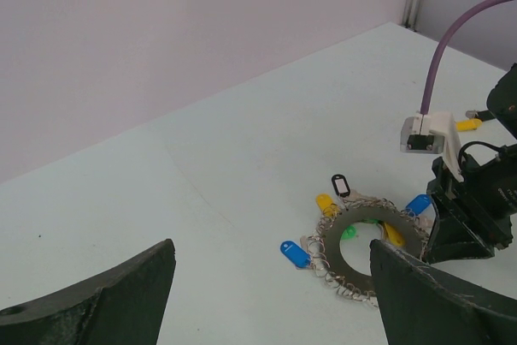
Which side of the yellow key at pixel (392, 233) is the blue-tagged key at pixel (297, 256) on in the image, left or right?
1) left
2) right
1) left

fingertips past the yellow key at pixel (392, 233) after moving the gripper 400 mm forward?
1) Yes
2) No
1) Yes

